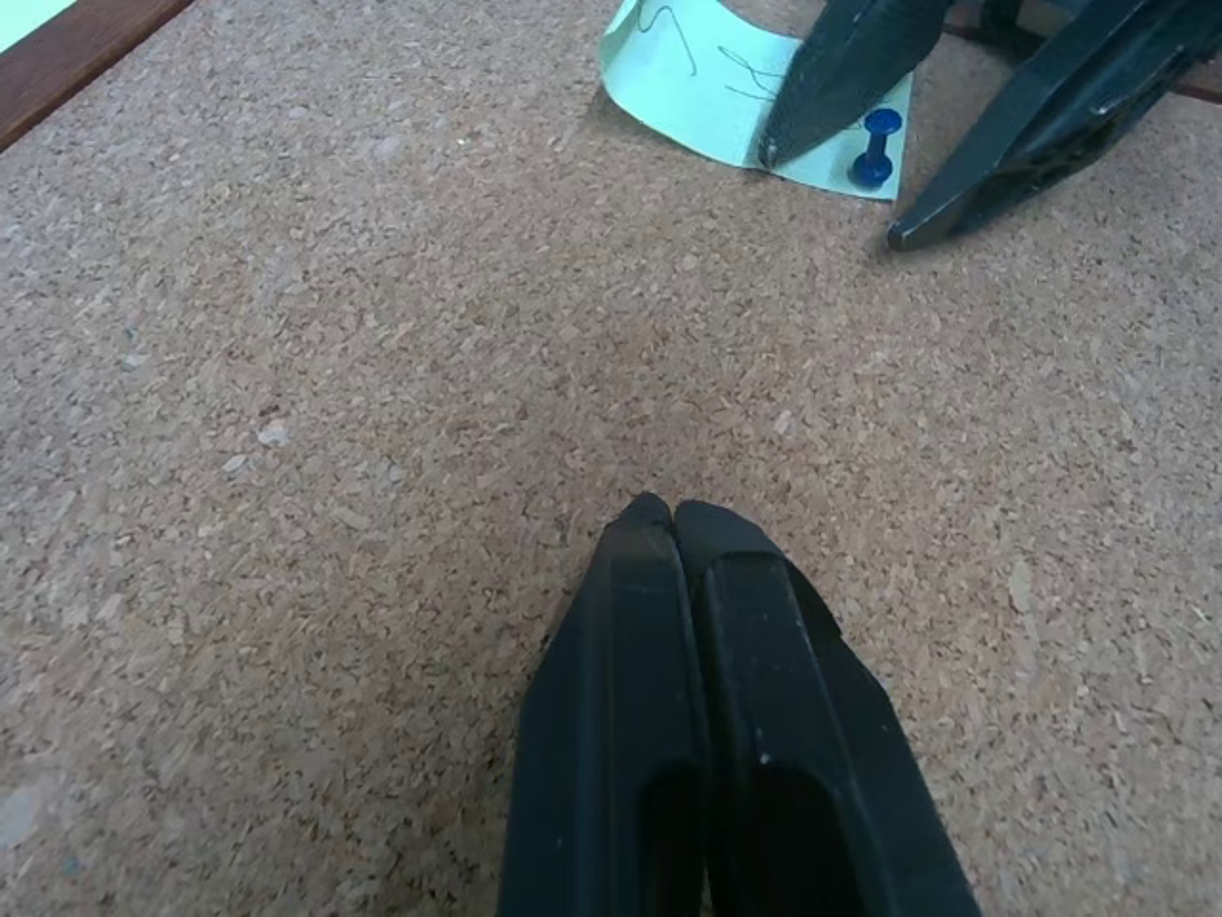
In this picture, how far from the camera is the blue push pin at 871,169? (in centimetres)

14.5 cm.

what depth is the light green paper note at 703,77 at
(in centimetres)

16.2 cm.

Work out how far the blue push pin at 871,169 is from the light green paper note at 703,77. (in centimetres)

4.4 cm.

